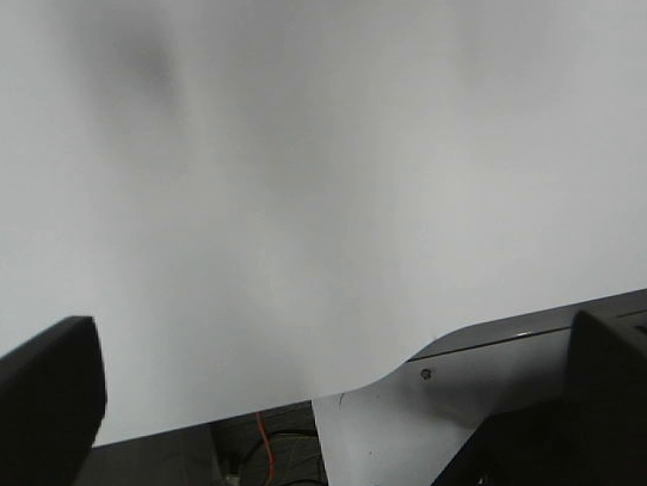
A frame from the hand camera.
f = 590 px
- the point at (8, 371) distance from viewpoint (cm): 9.5
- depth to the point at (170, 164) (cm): 21.4
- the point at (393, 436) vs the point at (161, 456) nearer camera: point at (393, 436)
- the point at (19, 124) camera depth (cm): 20.1
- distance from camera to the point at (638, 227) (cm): 25.3
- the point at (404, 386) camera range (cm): 51.3
